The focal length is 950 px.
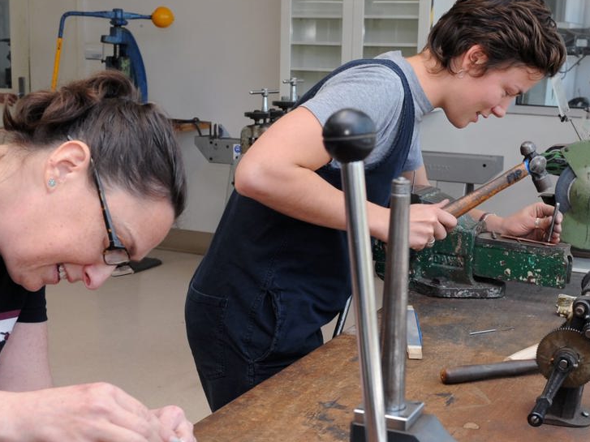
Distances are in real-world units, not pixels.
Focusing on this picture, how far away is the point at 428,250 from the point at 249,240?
1.86 feet

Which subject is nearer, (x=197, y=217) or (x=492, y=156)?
(x=492, y=156)

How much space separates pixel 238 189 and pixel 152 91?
492 centimetres

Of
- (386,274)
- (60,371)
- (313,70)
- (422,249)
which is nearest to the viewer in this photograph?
(386,274)

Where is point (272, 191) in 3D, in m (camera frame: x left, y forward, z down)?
(0.04, 1.53, -0.05)

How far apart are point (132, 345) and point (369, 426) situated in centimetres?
362

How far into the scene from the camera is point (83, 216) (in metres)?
1.01

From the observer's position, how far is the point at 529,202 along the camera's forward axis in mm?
5505

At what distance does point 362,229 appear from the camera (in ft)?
2.18

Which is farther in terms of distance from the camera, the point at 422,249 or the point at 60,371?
the point at 60,371

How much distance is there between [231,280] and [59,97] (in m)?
0.68

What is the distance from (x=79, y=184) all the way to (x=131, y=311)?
3.90 metres

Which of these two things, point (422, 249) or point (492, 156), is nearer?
point (422, 249)

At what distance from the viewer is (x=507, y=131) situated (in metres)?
5.43

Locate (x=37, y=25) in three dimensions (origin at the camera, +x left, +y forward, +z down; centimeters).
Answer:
(174, 654, -132)

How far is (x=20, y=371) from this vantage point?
1215 millimetres

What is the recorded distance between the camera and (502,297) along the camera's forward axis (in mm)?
2041

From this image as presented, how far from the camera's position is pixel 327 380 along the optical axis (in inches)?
56.3

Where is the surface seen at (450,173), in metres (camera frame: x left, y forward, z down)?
(-0.82, 5.03, -0.24)

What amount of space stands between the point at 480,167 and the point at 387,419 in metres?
4.41

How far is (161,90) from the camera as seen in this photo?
640cm

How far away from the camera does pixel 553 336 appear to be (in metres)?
1.32

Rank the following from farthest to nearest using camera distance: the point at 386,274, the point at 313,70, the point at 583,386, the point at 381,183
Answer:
the point at 313,70 > the point at 381,183 > the point at 583,386 > the point at 386,274
